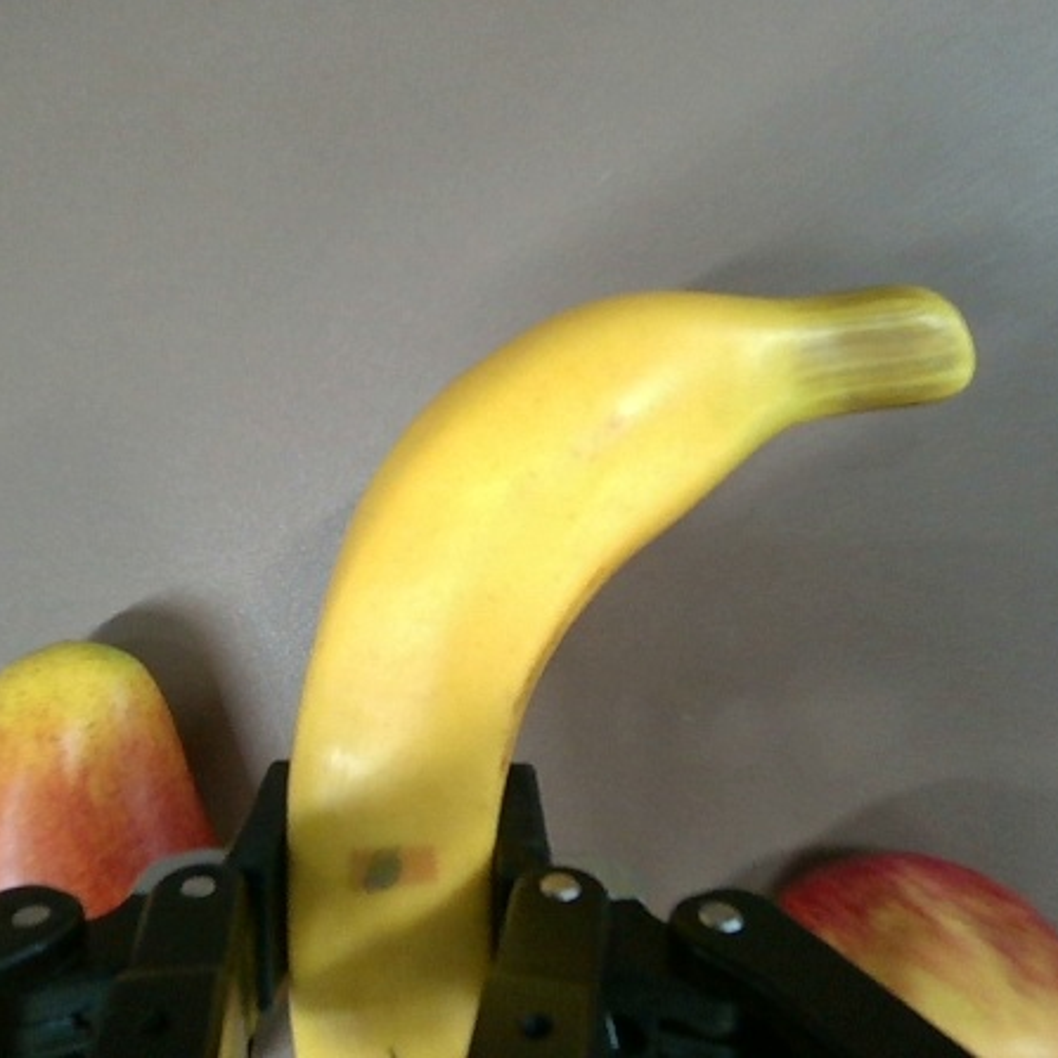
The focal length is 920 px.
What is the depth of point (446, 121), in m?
0.21
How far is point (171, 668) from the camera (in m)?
0.23
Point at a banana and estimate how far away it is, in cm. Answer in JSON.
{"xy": [588, 431], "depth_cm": 13.0}
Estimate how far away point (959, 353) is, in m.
0.14
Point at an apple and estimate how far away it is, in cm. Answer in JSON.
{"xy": [62, 786], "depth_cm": 19.3}
